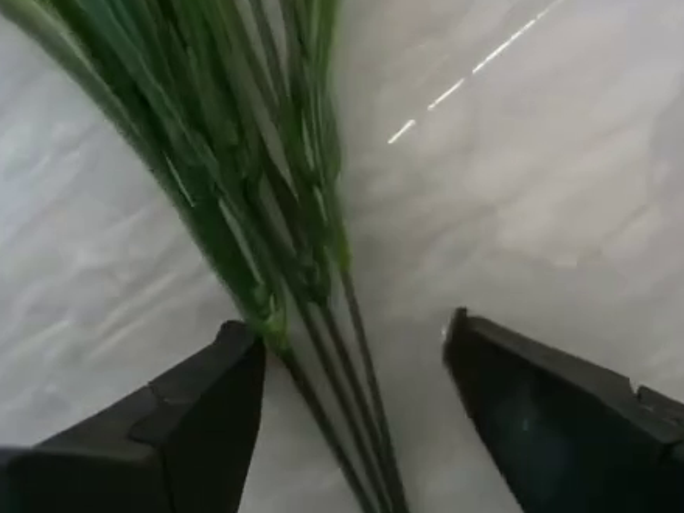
range to the green stalks at pixel x=235, y=142 (cm) = 9.5
sensor-to-point x=460, y=280 distance (cm) = 9.9
d(the green stalks at pixel x=235, y=142, point x=436, y=31) (cm) = 4.3
